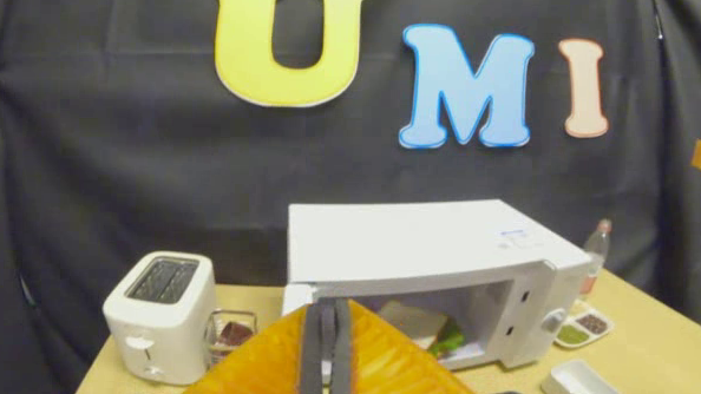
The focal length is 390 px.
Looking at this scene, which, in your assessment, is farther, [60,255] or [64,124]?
[60,255]

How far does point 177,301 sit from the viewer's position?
19.08 inches

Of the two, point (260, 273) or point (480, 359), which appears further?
point (260, 273)

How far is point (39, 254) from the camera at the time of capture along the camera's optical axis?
0.672 metres

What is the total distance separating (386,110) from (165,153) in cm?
48.7

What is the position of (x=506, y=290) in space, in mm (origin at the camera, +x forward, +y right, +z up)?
(535, 240, -172)

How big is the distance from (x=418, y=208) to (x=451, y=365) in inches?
13.09

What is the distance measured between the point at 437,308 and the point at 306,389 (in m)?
0.646

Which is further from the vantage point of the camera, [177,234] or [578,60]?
[578,60]

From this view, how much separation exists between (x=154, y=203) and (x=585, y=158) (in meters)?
1.132

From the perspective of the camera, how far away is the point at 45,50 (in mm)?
547

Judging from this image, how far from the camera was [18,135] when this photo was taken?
1.895 feet

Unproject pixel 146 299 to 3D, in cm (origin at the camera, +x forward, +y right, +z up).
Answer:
(47.3, -28.6, -18.0)

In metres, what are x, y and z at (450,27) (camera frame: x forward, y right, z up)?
(0.786, 0.245, 0.444)

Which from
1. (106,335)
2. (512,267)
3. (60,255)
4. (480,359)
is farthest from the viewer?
(106,335)

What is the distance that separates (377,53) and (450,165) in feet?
1.138

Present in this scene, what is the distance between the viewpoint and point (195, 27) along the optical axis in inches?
25.64

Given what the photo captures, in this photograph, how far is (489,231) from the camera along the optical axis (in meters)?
0.580

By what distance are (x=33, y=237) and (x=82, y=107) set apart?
384 mm

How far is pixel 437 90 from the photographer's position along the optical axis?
813 mm

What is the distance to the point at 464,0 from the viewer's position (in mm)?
774

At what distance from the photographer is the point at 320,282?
42.6 centimetres

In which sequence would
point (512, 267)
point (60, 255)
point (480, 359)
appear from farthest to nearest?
point (60, 255), point (480, 359), point (512, 267)
